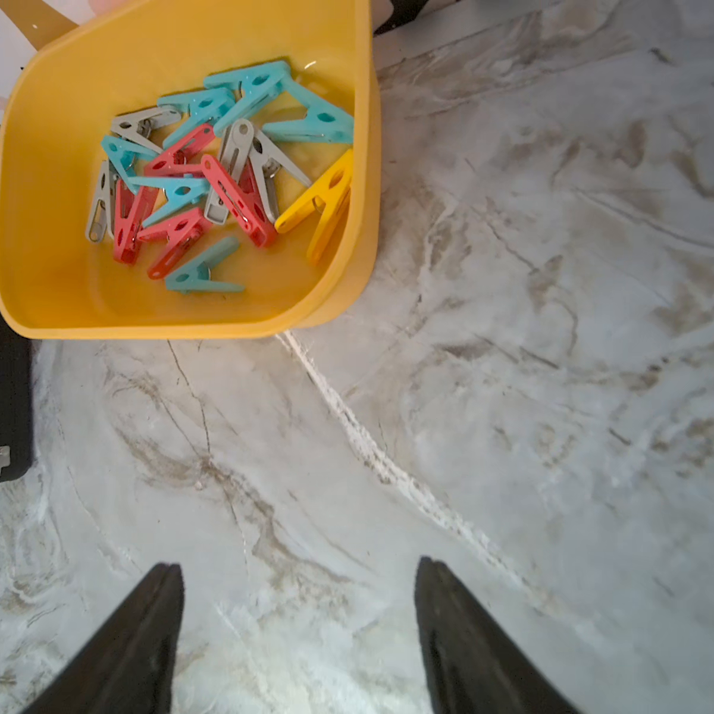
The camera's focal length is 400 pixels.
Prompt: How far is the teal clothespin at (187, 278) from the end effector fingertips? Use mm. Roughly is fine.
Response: 200 mm

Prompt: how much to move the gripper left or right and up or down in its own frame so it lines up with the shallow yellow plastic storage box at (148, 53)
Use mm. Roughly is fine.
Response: 91 mm to the left / 130 mm up

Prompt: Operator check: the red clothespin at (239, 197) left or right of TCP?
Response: left

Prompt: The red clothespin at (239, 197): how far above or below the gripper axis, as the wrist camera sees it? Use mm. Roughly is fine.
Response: 61 mm up

